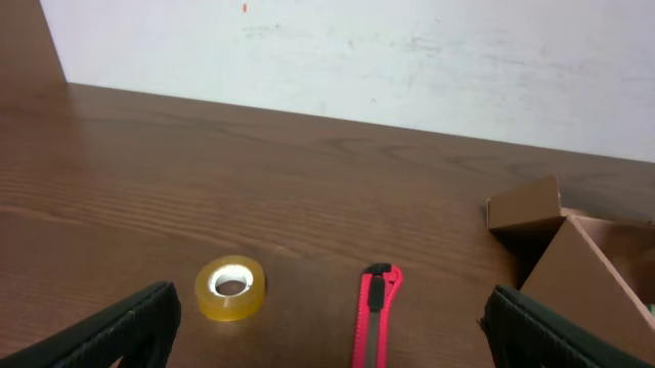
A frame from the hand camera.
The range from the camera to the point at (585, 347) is 62 mm.
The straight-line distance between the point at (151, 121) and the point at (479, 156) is 542 mm.
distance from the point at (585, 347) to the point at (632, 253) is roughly 303 mm
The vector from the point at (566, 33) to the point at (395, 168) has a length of 323 mm.
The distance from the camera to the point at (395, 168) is 488 mm.
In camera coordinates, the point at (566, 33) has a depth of 486 mm.
